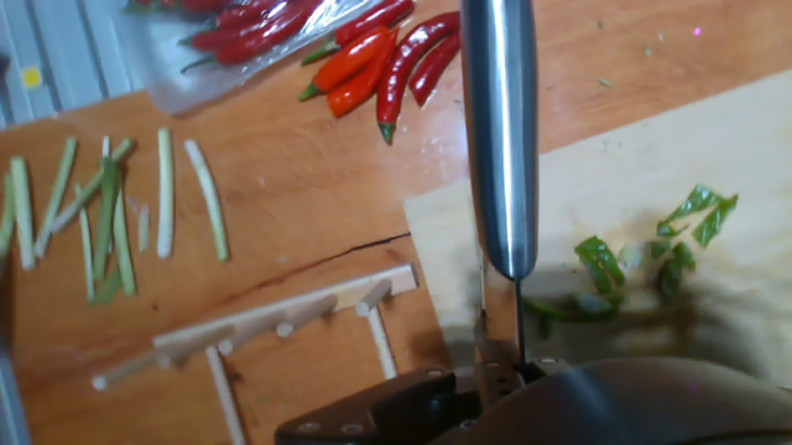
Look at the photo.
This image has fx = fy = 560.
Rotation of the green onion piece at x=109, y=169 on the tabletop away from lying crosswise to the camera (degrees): 77°
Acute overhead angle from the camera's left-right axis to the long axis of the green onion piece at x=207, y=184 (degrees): 74°
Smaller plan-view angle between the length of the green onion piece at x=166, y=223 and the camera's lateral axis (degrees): 89°
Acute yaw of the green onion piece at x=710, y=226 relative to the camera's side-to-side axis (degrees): 53°
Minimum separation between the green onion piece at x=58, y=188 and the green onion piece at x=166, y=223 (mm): 74 millimetres
